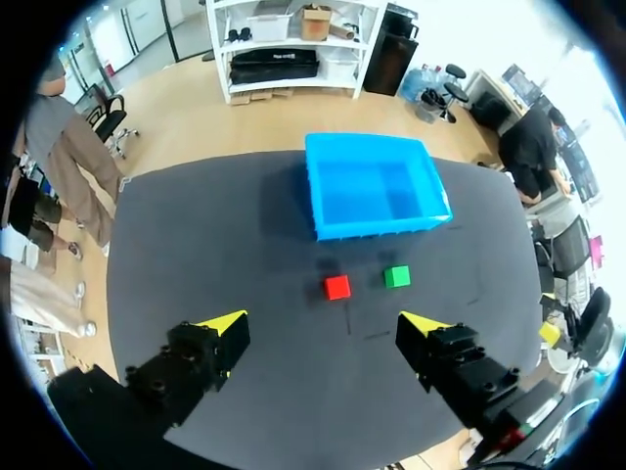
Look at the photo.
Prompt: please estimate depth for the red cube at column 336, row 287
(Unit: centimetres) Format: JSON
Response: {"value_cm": 27.9}

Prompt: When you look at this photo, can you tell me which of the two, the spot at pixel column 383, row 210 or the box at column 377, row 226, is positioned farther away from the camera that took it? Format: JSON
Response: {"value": "spot at pixel column 383, row 210"}

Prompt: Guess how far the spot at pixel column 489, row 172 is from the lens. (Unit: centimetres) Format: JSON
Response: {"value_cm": 45.2}

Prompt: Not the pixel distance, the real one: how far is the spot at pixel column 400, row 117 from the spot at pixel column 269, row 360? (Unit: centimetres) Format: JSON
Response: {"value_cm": 191.5}

